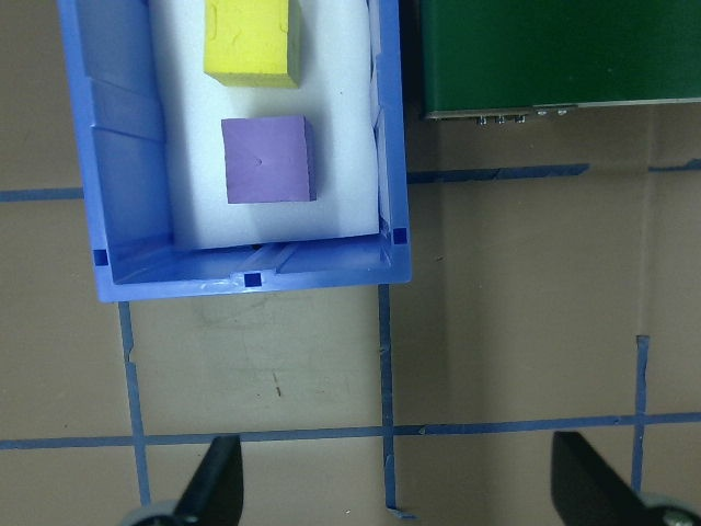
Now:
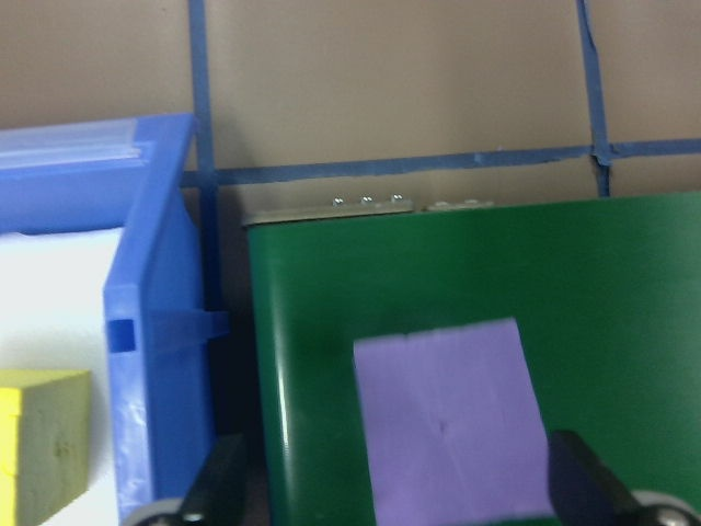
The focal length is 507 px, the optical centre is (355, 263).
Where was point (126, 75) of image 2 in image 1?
out of view
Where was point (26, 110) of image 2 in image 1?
out of view
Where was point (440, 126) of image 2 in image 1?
out of view
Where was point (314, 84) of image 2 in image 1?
out of view
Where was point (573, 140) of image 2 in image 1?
out of view
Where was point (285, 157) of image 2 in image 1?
out of view
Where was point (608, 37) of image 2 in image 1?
out of view
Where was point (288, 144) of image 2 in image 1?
out of view
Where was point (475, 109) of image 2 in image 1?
out of view
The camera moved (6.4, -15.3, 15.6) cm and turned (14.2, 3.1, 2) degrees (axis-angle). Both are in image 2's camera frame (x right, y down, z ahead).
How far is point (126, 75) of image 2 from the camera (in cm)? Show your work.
In image 1: out of view, so can't triangulate
Depth by eye ≈ 29.9 cm
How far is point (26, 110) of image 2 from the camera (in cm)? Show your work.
In image 1: out of view, so can't triangulate
Depth by eye ≈ 29.6 cm
